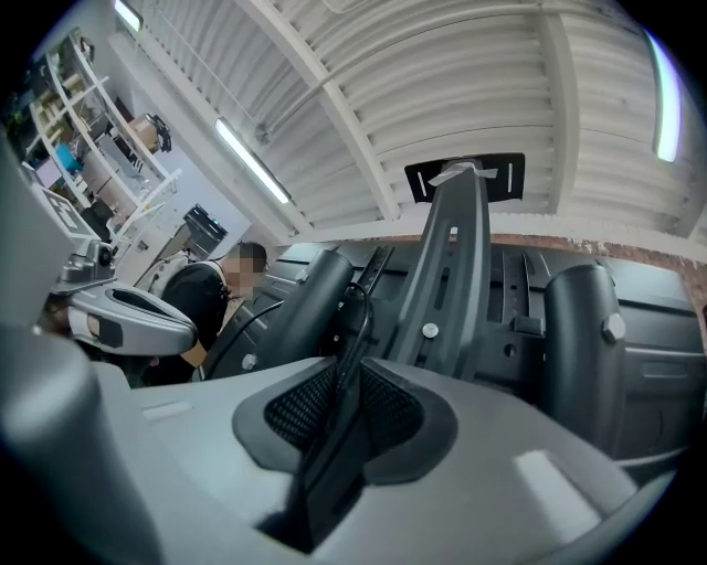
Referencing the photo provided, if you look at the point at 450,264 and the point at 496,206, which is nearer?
the point at 450,264

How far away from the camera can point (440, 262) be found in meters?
0.153

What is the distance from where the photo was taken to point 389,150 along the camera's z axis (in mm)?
1197

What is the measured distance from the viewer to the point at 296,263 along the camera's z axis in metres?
0.502

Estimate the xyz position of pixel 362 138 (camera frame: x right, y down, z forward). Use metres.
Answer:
(0.097, -1.130, 1.111)

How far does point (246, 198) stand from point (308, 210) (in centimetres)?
102.7

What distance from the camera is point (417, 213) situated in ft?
5.056

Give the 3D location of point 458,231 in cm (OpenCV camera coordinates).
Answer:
(11.8, -5.3, 16.1)

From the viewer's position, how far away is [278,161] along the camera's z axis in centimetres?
175.6

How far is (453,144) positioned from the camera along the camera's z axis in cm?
92.0

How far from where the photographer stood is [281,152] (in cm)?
162.5

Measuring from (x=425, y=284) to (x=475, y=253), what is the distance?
58 mm

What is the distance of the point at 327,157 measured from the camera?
4.891 feet

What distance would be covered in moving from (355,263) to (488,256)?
0.873 feet

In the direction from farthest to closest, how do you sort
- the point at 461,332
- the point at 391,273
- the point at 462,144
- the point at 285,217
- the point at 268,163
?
the point at 285,217 → the point at 268,163 → the point at 462,144 → the point at 391,273 → the point at 461,332

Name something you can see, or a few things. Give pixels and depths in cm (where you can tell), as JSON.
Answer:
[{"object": "screen stand", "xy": [452, 259], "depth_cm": 14.7}, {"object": "cable", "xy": [367, 313]}]

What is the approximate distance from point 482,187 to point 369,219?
1.939 metres

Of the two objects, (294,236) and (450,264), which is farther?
(294,236)
